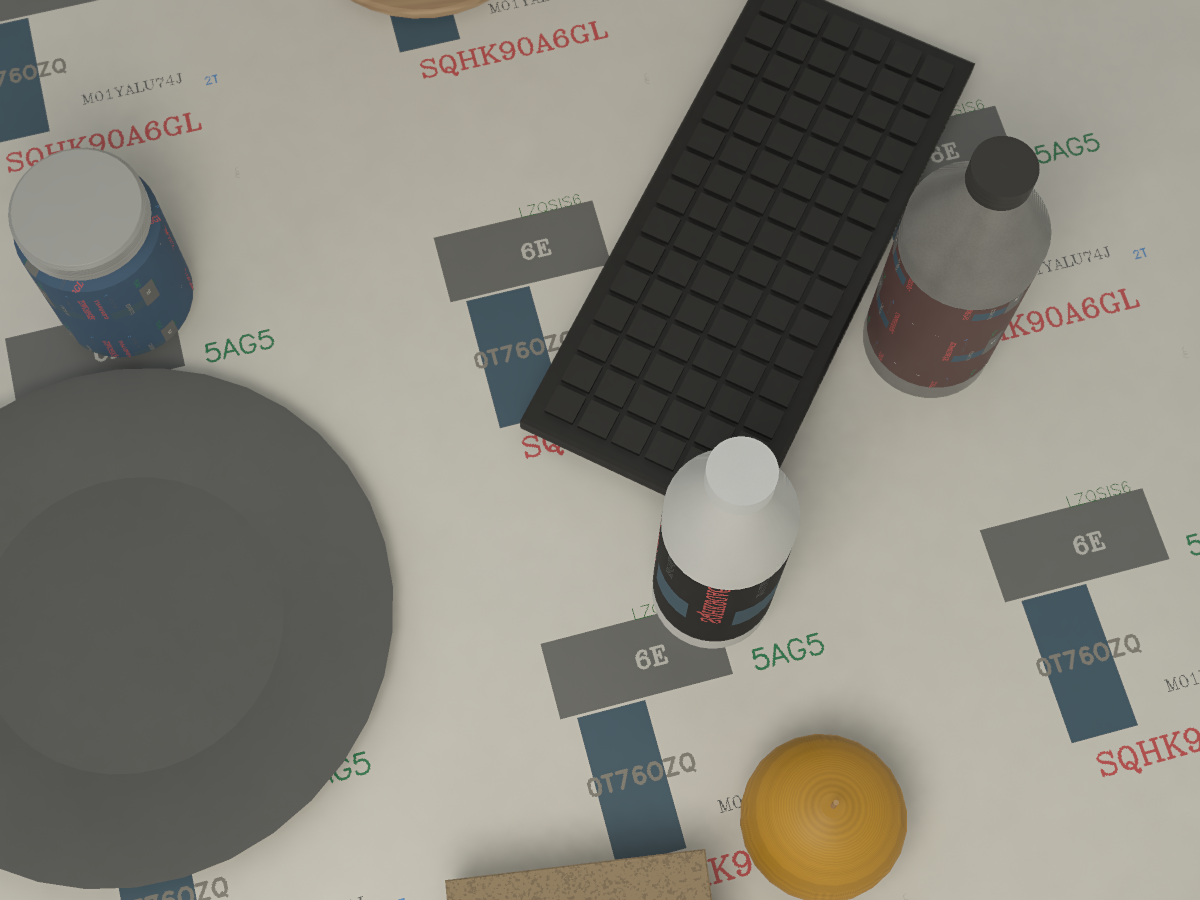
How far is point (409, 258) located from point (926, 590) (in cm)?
32.5

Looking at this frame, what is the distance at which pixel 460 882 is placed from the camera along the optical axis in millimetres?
831

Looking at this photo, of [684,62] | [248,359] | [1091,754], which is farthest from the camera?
[684,62]

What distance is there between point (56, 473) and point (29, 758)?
0.477 feet

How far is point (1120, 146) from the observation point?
1020 millimetres

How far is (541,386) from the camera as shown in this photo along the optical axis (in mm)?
954

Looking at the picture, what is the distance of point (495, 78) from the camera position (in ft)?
3.380

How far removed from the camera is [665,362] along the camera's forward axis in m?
0.956

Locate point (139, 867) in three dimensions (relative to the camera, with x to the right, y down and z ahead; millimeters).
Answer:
(-217, 197, 870)

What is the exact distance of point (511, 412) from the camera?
3.161ft

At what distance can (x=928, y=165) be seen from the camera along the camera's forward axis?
1015 mm

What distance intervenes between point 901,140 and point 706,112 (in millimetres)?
107

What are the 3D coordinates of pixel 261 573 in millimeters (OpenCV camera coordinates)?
(-170, 62, 929)

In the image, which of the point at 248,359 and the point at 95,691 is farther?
the point at 248,359

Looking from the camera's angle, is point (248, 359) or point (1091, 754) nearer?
point (1091, 754)

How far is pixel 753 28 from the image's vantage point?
1023 mm

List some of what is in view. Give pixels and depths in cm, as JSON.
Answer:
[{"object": "plate", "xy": [175, 624], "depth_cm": 91.9}, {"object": "bottle", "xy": [958, 270], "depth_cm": 83.8}]

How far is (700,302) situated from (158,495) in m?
0.297
